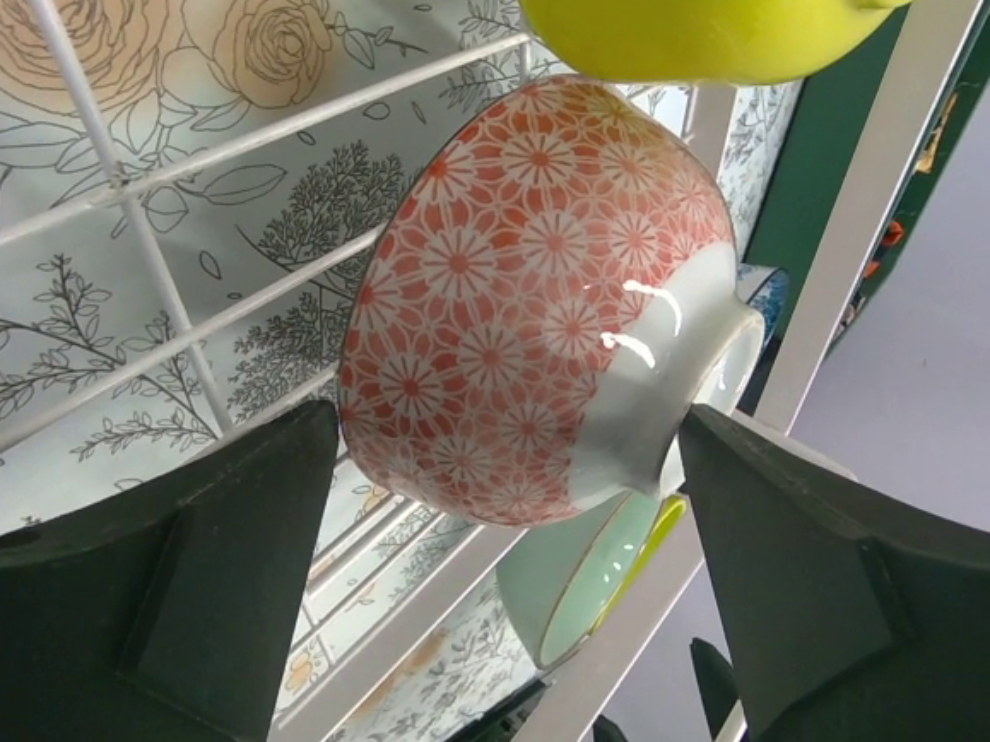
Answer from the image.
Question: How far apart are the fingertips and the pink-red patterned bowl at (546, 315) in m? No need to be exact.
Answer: 0.04 metres

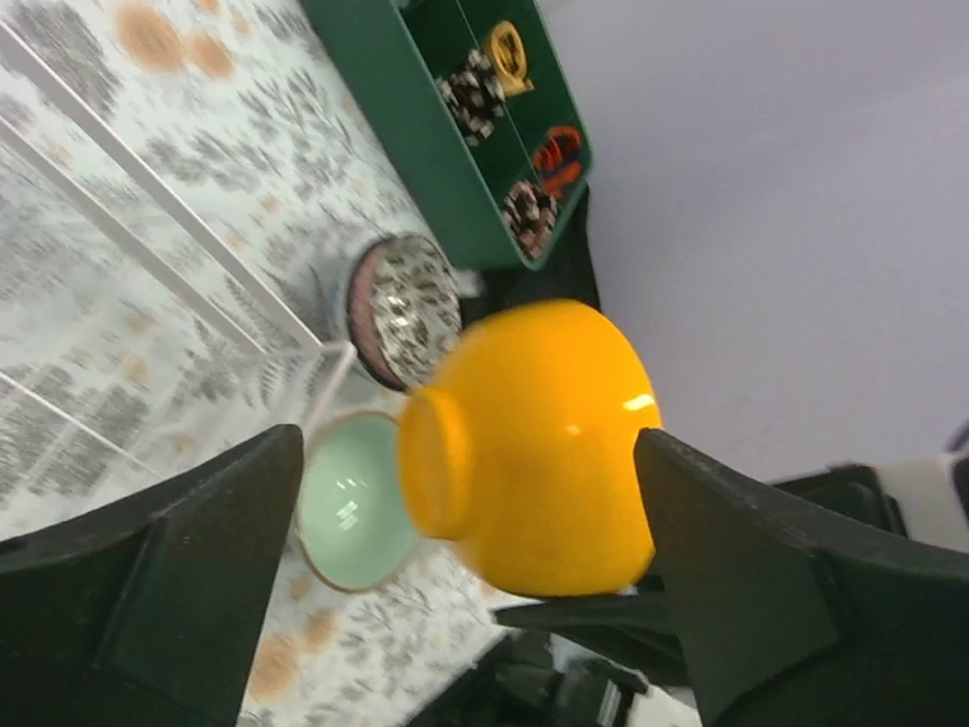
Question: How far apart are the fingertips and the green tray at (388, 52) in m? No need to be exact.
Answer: 0.40 metres

